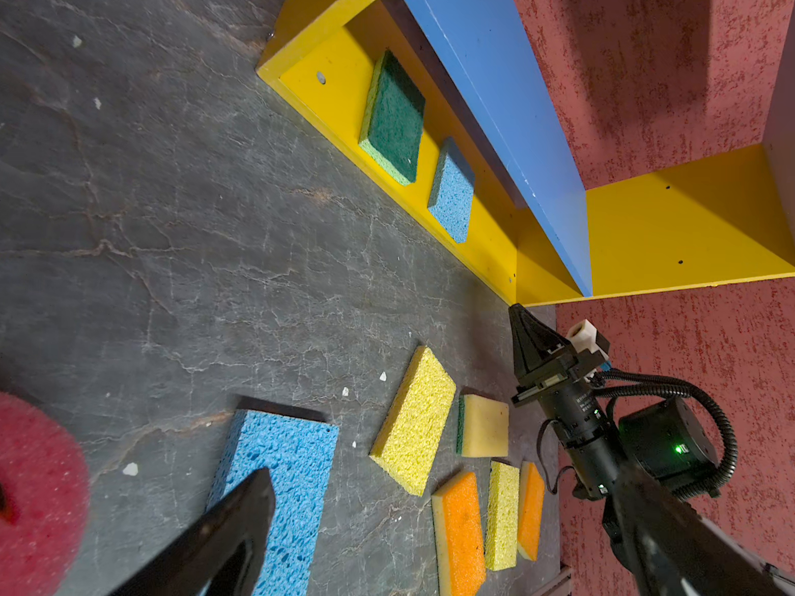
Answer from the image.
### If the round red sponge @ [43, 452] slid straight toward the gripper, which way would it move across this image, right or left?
right

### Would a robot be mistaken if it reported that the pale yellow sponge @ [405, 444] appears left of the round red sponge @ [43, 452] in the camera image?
yes

